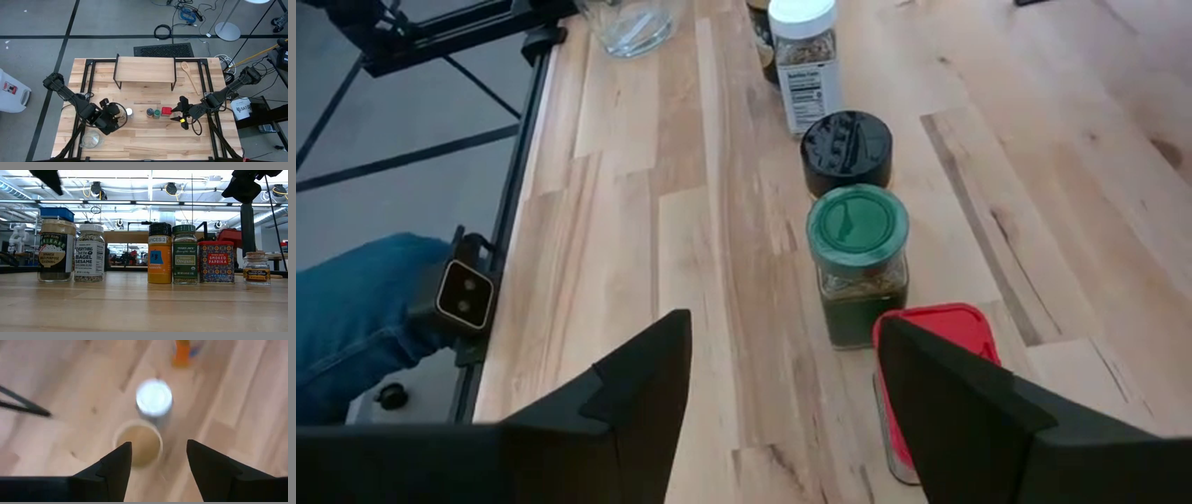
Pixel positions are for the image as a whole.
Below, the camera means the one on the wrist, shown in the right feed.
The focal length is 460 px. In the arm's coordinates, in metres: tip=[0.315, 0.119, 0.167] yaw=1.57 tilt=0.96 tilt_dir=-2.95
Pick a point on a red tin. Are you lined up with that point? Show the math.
Red tin: at (959, 326)
Going straight down, the gripper lands at: (851, 455)
Offset right in the image: about 0.057 m
Offset up in the image: about 0.036 m
Image right, in the arm's axes = (cos(yaw), sin(yaw)) = (cos(1.57), sin(1.57)) = (0.001, 1.000)
Image up, in the arm's axes = (-sin(yaw), cos(yaw)) = (-1.000, 0.001)
Move = offset right * image right + offset up * image up = 0.057 * (0.001, 1.000) + 0.036 * (-1.000, 0.001) = (-0.036, 0.057) m
New position = tip + move = (0.315, 0.119) + (-0.036, 0.057) = (0.279, 0.176) m
Length of the move = sqrt((-0.036)^2 + 0.057^2) = 0.067 m
Lined up (within 0.02 m)? 0.067 >= 0.02, so no
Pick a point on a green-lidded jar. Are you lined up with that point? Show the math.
Green-lidded jar: at (857, 259)
Going straight down, the gripper lands at: (851, 455)
Offset right in the image: about 0.018 m
Offset up in the image: about 0.060 m
Image right, in the arm's axes = (cos(yaw), sin(yaw)) = (cos(1.57), sin(1.57)) = (0.001, 1.000)
Image up, in the arm's axes = (-sin(yaw), cos(yaw)) = (-1.000, 0.001)
Move = offset right * image right + offset up * image up = 0.018 * (0.001, 1.000) + 0.060 * (-1.000, 0.001) = (-0.060, 0.018) m
New position = tip + move = (0.315, 0.119) + (-0.060, 0.018) = (0.255, 0.137) m
Length of the move = sqrt((-0.060)^2 + 0.018^2) = 0.063 m
Lined up (within 0.02 m)? 0.063 >= 0.02, so no
